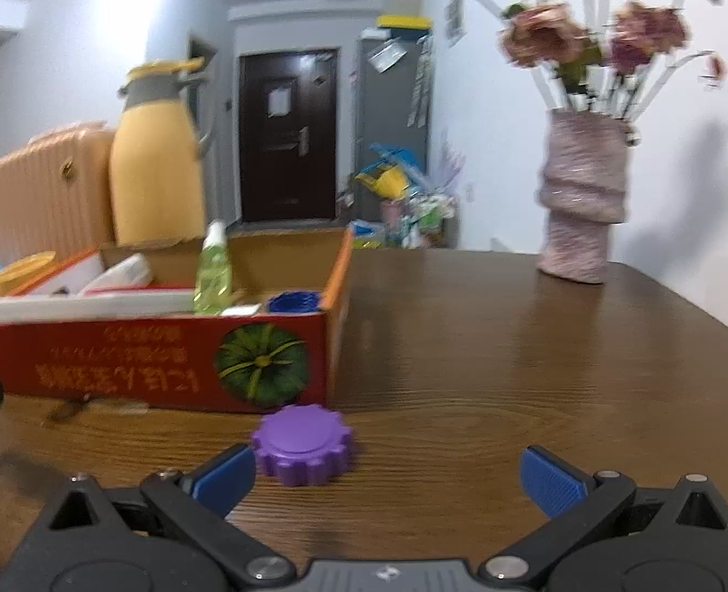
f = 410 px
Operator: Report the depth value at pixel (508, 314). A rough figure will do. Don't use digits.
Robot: Four hundred four millimetres
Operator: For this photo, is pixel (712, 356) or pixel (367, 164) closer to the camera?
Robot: Pixel (712, 356)
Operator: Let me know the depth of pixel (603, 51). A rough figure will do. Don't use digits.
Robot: Three hundred seventy-seven millimetres
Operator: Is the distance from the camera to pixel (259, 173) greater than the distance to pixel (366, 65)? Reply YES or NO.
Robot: YES
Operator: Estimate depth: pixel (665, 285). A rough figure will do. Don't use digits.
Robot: Five hundred fifty-eight millimetres
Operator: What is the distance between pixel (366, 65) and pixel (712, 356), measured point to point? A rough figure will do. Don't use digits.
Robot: Two thousand nine hundred eighty-two millimetres
